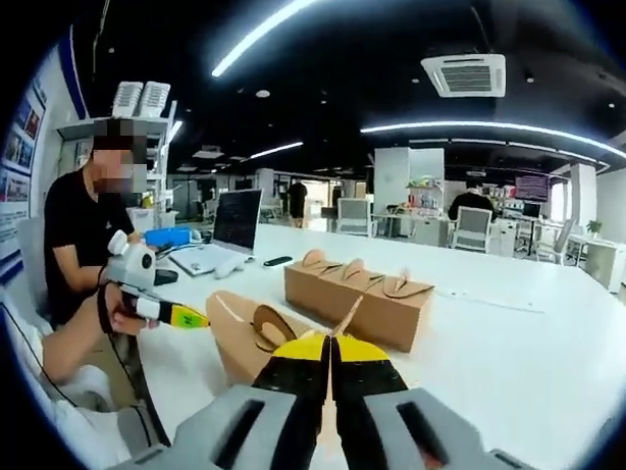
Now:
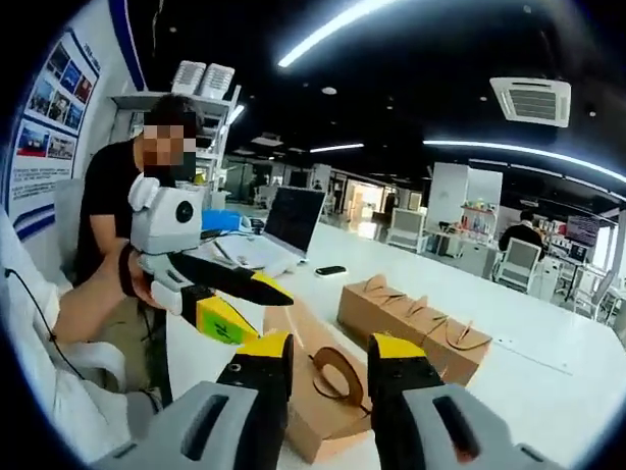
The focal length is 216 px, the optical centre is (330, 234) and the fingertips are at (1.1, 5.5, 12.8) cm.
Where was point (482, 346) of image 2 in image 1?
[422, 293]
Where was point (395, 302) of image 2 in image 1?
[333, 271]
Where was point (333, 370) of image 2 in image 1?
[271, 327]
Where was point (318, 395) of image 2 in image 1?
[260, 351]
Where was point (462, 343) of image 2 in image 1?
[399, 292]
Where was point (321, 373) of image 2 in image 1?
[261, 333]
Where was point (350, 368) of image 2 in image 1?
[285, 325]
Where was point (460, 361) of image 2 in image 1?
[401, 310]
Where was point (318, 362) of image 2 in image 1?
[258, 325]
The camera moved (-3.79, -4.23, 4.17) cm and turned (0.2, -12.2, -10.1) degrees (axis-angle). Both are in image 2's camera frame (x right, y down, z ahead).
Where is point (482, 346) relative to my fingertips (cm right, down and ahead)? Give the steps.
In image 1: (422, 293)
Lens distortion: too large to triangulate
Depth ≈ 22.4 cm
Right of the camera ≈ 22.3 cm
Down from the camera ≈ 16.3 cm
Offset = (right, down, depth) − fingertips = (22.3, 16.3, 22.4) − (1.1, 5.5, 12.8) = (21.2, 10.8, 9.6) cm
Between the fingers? no
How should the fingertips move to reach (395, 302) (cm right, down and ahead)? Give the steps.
In image 1: (333, 271)
Lens distortion: too large to triangulate
Depth ≈ 35.9 cm
Right of the camera ≈ 11.6 cm
Down from the camera ≈ 12.1 cm
Offset = (right, down, depth) − fingertips = (11.6, 12.1, 35.9) − (1.1, 5.5, 12.8) = (10.5, 6.6, 23.1) cm
Between the fingers? no
